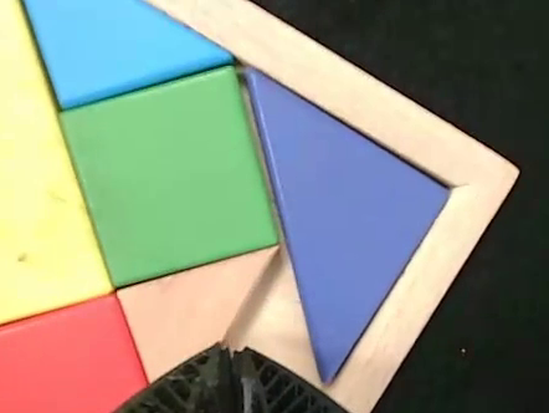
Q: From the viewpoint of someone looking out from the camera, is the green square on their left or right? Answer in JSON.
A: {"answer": "left"}
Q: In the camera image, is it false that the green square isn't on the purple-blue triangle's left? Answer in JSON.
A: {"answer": "yes"}
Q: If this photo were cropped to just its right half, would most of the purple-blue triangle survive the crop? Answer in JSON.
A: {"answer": "yes"}
